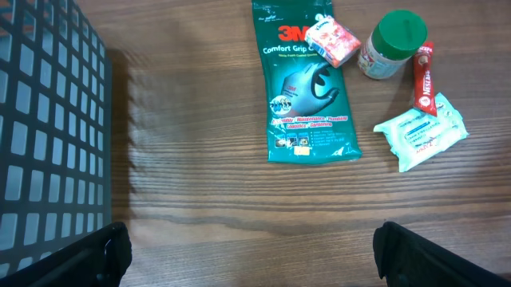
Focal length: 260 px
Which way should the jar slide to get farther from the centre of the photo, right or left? Right
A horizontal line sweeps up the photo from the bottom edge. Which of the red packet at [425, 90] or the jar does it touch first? The red packet
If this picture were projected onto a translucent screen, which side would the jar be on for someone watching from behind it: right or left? Left
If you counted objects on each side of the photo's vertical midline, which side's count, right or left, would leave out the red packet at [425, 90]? Left
